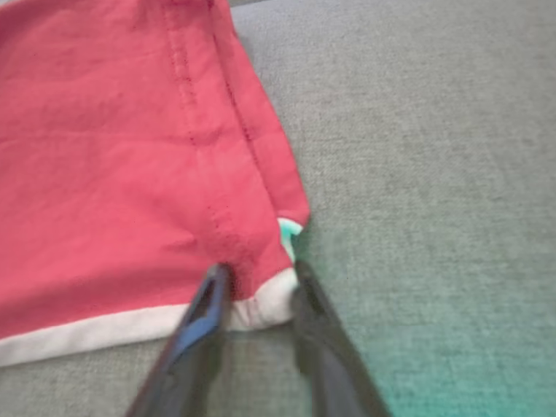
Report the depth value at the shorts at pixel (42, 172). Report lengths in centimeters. Maybe 11.5 cm.
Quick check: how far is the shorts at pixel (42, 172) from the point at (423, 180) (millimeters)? Straight line: 122 mm.
